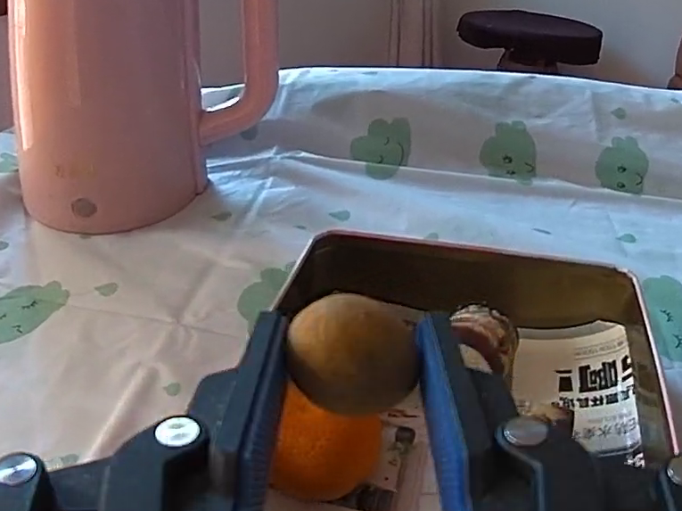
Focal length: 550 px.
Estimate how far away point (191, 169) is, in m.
0.36
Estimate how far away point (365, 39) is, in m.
2.18
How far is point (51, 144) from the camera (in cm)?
30.6
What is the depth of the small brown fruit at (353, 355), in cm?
11.4
